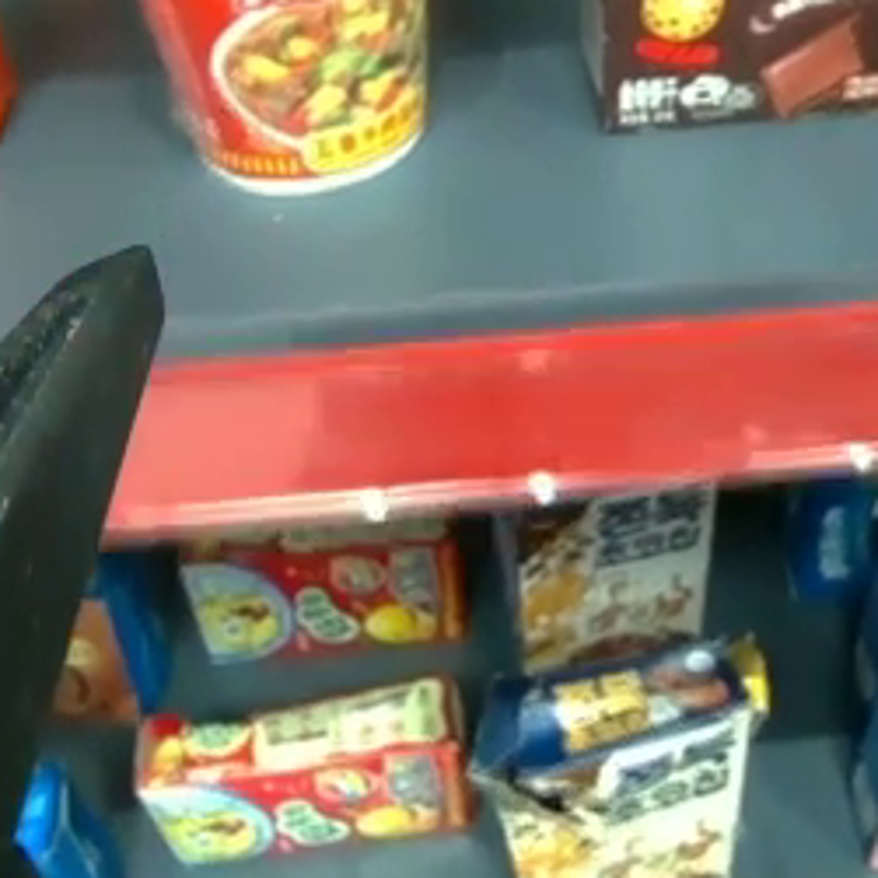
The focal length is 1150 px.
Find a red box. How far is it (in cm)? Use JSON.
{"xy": [330, 589], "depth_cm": 64.9}
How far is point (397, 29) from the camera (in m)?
0.28
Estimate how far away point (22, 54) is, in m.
0.37
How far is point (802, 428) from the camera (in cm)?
26.8
